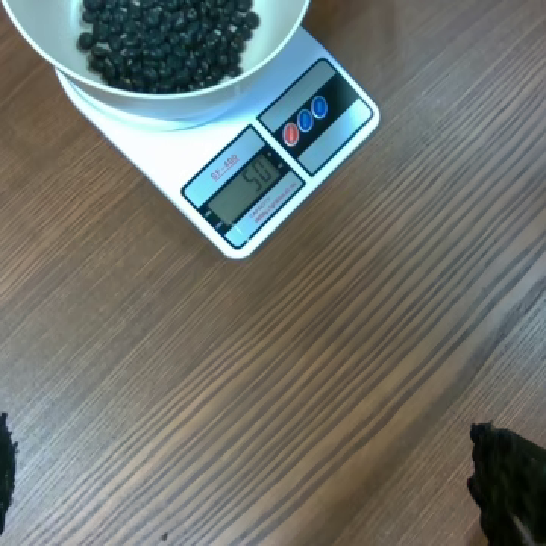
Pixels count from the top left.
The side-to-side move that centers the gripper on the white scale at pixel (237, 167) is 0.011 metres left.
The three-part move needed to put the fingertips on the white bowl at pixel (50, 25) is 0.120 metres left, 0.078 metres up and 0.252 metres forward.
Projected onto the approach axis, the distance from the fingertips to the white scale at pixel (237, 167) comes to 0.255 metres.
